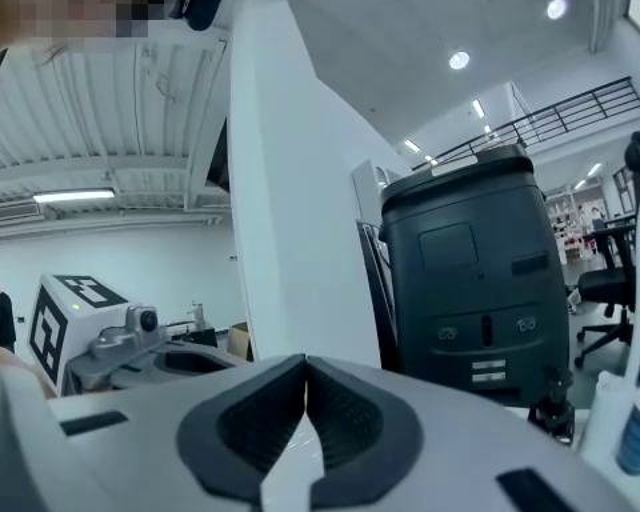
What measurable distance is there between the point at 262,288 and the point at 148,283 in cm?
374.0

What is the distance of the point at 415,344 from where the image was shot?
22.53 inches

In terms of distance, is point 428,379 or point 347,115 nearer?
point 428,379

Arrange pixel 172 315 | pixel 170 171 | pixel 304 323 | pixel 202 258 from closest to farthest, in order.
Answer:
pixel 304 323 → pixel 170 171 → pixel 172 315 → pixel 202 258

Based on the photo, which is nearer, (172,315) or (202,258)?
(172,315)

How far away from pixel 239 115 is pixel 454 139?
20.473 ft

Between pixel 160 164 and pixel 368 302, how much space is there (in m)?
2.944

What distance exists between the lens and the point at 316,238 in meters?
0.411

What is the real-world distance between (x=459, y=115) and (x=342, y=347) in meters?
6.663

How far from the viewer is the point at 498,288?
436mm

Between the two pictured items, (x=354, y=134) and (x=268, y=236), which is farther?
(x=354, y=134)

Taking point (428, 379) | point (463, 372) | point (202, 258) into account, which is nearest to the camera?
point (463, 372)

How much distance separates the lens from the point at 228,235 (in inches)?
149.87

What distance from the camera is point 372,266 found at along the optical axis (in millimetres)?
997

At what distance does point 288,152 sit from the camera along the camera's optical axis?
1.343 ft

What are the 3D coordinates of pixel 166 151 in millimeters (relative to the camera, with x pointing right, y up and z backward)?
(-1935, 1340, -2003)

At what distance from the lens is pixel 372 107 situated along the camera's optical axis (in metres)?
3.985

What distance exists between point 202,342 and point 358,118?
3.155 metres

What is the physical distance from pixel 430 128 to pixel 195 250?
21.647 ft

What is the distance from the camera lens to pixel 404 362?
1.953ft

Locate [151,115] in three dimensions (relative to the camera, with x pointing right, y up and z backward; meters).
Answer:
(-1.696, 1.445, -1.422)

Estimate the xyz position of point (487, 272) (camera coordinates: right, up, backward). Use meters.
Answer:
(0.450, -0.043, -0.454)

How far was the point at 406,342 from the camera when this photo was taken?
59.5 cm
